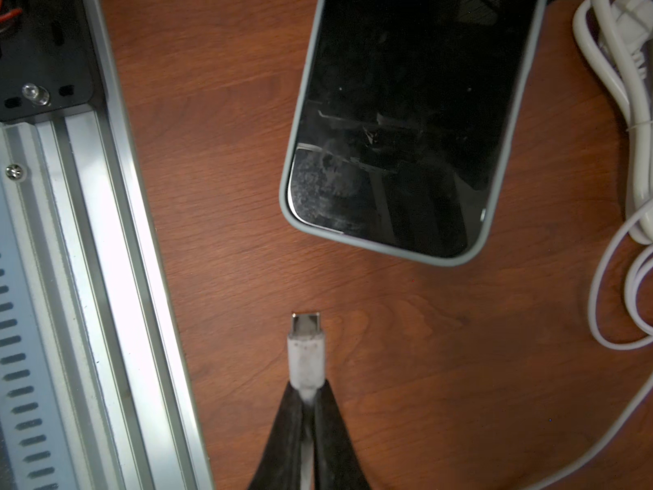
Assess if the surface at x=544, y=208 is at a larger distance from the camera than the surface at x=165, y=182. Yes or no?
yes
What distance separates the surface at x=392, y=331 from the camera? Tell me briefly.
The surface at x=392, y=331 sits about 206 millimetres away.
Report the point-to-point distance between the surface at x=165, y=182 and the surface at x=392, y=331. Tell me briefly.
About 190 millimetres.
